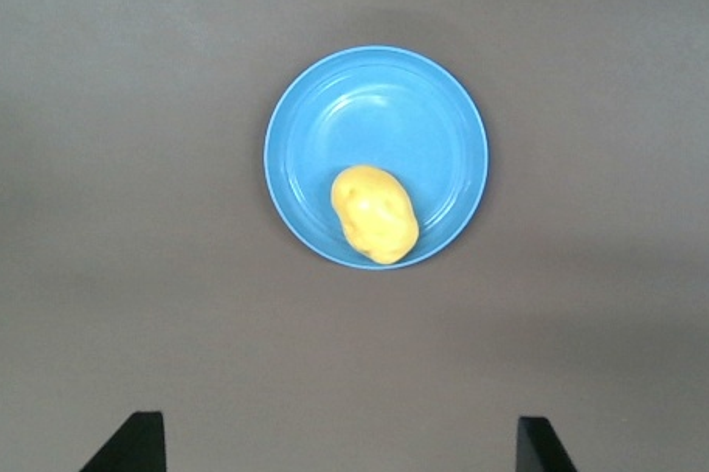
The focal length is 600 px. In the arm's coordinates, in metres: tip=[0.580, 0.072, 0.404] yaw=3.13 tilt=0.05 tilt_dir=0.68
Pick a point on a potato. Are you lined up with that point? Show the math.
Potato: pixel (374, 213)
Where the gripper would land: (386, 216)
Gap right in the picture ~ -0.010 m
Gap up in the picture ~ 0.003 m
Picture right, in the arm's axes = (cos(yaw), sin(yaw)) = (cos(3.13), sin(3.13)) = (-1.000, 0.012)
Picture up, in the arm's axes = (-sin(yaw), cos(yaw)) = (-0.012, -1.000)
Move = gap right * picture right + gap up * picture up = -0.010 * (-1.000, 0.012) + 0.003 * (-0.012, -1.000) = (0.010, -0.003) m
Goal = tip + move = (0.580, 0.072) + (0.010, -0.003) = (0.590, 0.069) m
Length of the move = sqrt(0.010**2 + (-0.003)**2) = 0.010 m
Lined up (within 0.02 m)? 0.010 < 0.02, so yes
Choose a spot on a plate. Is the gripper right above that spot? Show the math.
Plate: pixel (382, 107)
Where the gripper would land: (386, 216)
Gap right in the picture ~ -0.004 m
Gap up in the picture ~ 0.094 m
Picture right, in the arm's axes = (cos(yaw), sin(yaw)) = (cos(3.13), sin(3.13)) = (-1.000, 0.012)
Picture up, in the arm's axes = (-sin(yaw), cos(yaw)) = (-0.012, -1.000)
Move = gap right * picture right + gap up * picture up = -0.004 * (-1.000, 0.012) + 0.094 * (-0.012, -1.000) = (0.003, -0.094) m
Goal = tip + move = (0.580, 0.072) + (0.003, -0.094) = (0.583, -0.022) m
Length of the move = sqrt(0.003**2 + (-0.094)**2) = 0.094 m
Lined up (within 0.02 m)? 0.094 >= 0.02, so no
